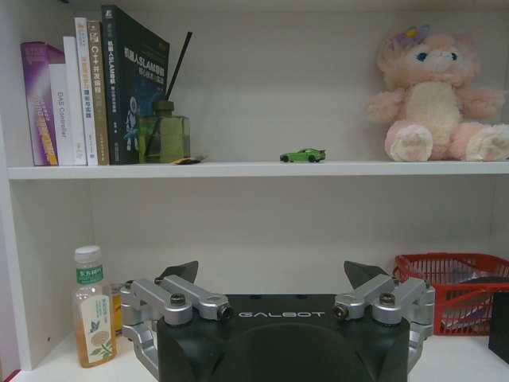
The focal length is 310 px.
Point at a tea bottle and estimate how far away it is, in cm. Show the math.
Pixel: (93, 308)
Edges: (89, 246), (98, 365)
Size in the image = √((98 − 89)² + (365 − 246)²) = 119 px
Actual size ≈ 20.8 cm
Distance = focal length × actual size ÷ size in the image = 310 × 20.8 ÷ 119 = 54.2 cm
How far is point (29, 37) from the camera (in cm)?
53.1
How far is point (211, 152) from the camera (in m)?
0.717
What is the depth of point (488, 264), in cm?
73.2
